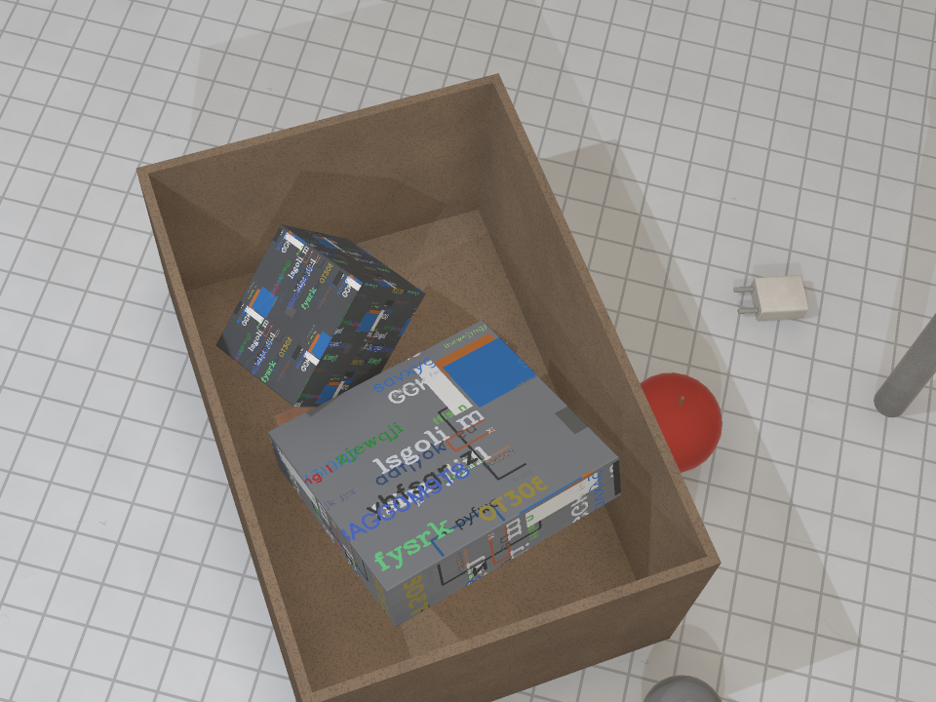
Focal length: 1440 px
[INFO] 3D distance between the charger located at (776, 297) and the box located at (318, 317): 39.5cm
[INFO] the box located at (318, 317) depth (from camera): 91.3cm
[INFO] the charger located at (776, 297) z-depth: 111.9cm
